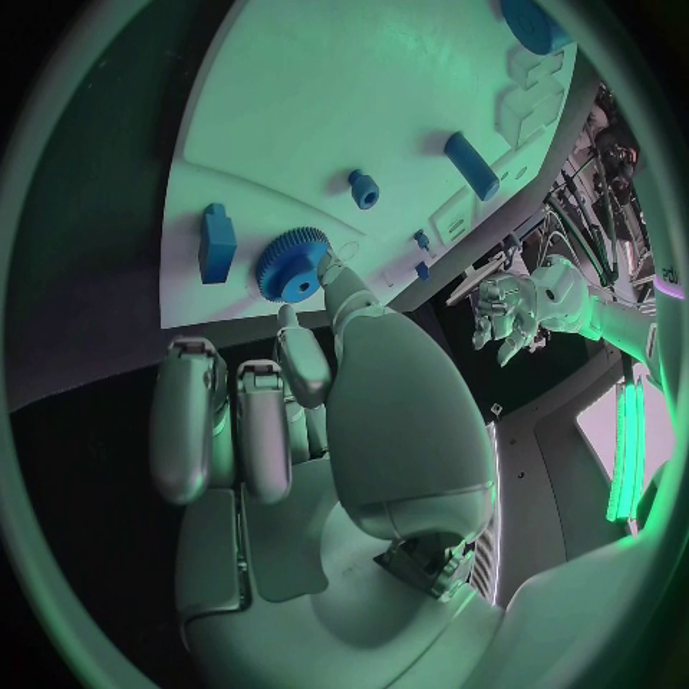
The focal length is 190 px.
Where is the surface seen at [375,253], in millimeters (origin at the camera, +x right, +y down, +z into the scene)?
(38, -79, 197)

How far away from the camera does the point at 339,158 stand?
7.4cm

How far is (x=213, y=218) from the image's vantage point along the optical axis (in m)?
0.07

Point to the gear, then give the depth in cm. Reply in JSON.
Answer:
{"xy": [290, 266], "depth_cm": 12.1}

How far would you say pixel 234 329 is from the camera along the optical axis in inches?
7.13

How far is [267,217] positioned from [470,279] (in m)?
1.70

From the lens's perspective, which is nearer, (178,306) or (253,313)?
(178,306)

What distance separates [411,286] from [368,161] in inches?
13.86

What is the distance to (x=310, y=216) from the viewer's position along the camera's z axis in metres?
0.11

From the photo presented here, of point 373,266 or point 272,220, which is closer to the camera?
point 272,220

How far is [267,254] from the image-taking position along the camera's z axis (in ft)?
0.38

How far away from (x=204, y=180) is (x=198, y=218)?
0.02m

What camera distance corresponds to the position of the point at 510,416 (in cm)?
187.4

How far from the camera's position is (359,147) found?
7.3 centimetres

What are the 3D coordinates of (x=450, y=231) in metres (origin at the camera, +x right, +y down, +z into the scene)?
(0.149, -0.122, 0.219)

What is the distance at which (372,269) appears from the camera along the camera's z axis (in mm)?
228

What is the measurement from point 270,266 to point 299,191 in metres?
0.05

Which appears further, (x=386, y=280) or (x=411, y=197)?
(x=386, y=280)
